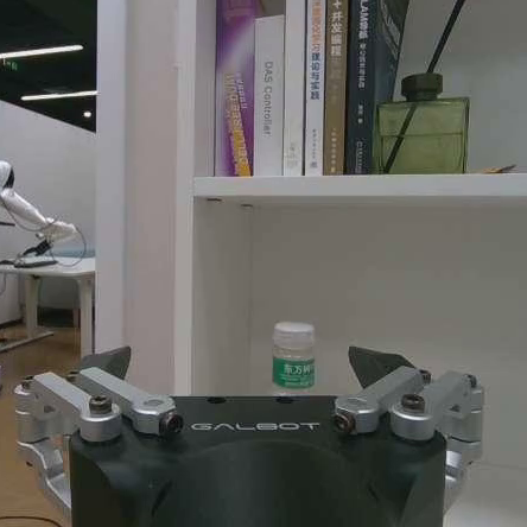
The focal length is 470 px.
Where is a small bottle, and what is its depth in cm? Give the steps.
Pixel: (292, 337)
Opposite edges: (273, 358), (313, 358)
Size in the image = 313 - 273 = 40 px
Actual size ≈ 3.8 cm
Distance from the camera = focal length · actual size / size in the image = 470 · 3.8 / 40 = 44.6 cm
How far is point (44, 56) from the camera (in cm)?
636.2
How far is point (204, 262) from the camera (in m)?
0.474
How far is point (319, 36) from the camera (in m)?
0.446
